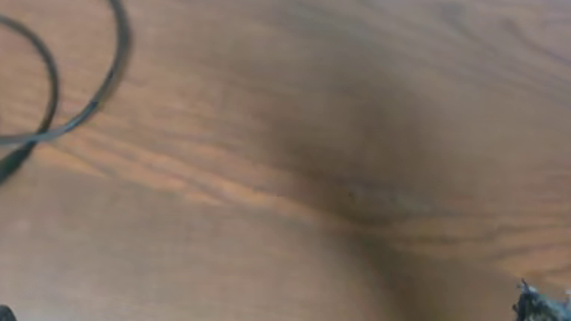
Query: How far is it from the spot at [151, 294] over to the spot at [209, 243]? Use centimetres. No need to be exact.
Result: I'd say 6 centimetres.
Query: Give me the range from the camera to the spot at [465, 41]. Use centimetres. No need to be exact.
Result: 55 centimetres, roughly.
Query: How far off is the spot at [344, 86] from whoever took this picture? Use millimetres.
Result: Looks like 490 millimetres.
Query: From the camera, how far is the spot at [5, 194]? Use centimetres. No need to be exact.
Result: Roughly 38 centimetres.
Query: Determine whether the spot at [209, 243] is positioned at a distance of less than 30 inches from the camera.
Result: Yes
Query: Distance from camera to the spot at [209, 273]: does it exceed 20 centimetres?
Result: Yes
